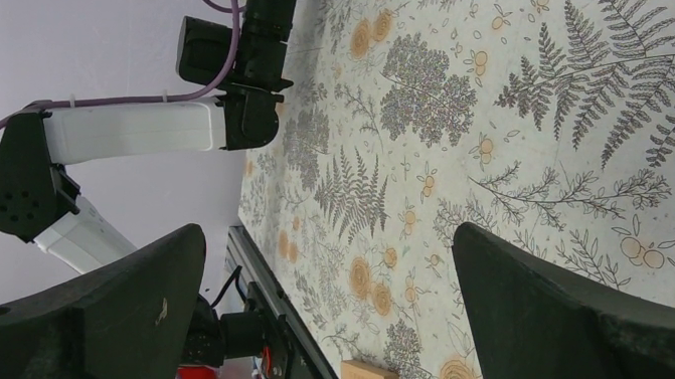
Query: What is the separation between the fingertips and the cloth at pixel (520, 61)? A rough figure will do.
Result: Approximately 18 cm.
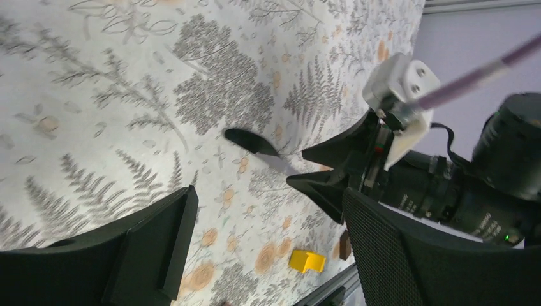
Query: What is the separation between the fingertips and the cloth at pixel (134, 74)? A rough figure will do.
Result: Approximately 11 cm.
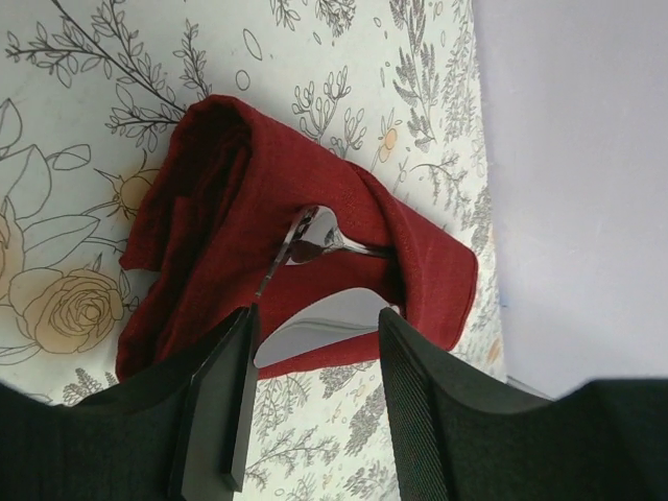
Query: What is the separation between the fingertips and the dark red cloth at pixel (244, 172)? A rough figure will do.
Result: Approximately 5 cm.
